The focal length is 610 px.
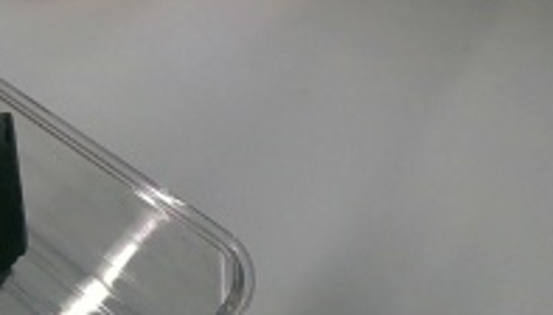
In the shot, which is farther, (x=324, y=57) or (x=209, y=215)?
(x=324, y=57)

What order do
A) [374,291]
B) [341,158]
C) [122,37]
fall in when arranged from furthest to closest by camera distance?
[122,37] > [341,158] > [374,291]

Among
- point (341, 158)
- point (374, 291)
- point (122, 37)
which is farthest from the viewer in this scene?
point (122, 37)

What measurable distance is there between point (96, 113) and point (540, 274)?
15.5 centimetres

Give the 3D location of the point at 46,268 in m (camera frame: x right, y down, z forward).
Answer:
(-0.068, 0.032, 0.182)

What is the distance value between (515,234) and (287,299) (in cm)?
7.8

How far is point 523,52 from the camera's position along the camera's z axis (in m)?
0.250

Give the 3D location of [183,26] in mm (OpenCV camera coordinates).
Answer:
(-37, -53, 240)

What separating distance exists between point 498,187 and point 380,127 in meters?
0.045

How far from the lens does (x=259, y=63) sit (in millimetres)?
233

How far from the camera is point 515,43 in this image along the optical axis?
25.2 centimetres

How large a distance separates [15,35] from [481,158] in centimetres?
18.0

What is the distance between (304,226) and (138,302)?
0.181 ft

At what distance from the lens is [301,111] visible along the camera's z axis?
8.73 inches

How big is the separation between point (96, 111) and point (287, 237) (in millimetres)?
81

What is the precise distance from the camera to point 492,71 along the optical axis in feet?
0.795

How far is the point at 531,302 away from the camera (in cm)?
19.1

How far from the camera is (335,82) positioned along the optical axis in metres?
0.231

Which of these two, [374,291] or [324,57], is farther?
[324,57]

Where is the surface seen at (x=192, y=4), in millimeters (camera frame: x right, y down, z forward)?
(-35, -64, 248)

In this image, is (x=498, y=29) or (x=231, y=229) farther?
(x=498, y=29)

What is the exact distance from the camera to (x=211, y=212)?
7.73 inches

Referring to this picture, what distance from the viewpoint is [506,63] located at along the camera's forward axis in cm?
24.6
